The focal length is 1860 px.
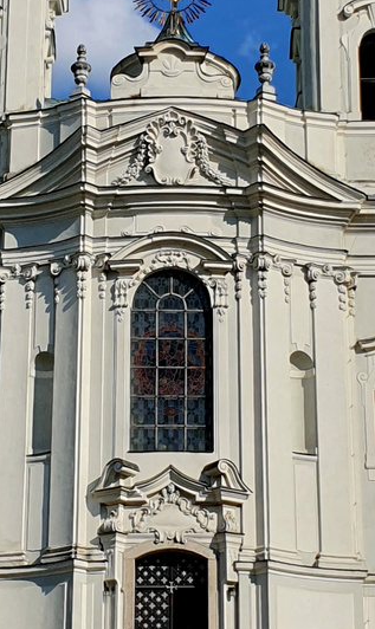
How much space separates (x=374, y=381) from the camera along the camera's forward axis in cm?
3876

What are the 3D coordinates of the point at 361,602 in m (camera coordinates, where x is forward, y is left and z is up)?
(36.66, -3.40, -5.63)

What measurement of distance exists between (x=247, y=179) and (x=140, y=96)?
122 inches

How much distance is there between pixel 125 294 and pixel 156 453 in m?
3.34

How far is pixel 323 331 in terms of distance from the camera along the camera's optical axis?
3817cm

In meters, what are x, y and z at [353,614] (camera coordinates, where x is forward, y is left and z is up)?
(36.48, -3.23, -5.84)

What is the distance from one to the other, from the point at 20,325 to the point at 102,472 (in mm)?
3802

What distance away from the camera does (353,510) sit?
37.6 metres

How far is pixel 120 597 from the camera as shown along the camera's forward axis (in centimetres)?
3554

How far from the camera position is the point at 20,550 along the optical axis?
3677 cm

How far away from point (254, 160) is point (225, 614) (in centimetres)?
924

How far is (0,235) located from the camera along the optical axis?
130 feet

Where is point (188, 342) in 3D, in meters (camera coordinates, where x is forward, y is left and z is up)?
(37.59, -0.02, -0.56)

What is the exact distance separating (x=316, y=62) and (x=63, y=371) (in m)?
9.33

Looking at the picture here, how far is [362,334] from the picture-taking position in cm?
3912

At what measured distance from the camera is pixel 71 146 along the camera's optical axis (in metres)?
38.4

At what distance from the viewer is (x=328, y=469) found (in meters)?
37.3

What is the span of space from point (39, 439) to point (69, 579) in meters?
3.18
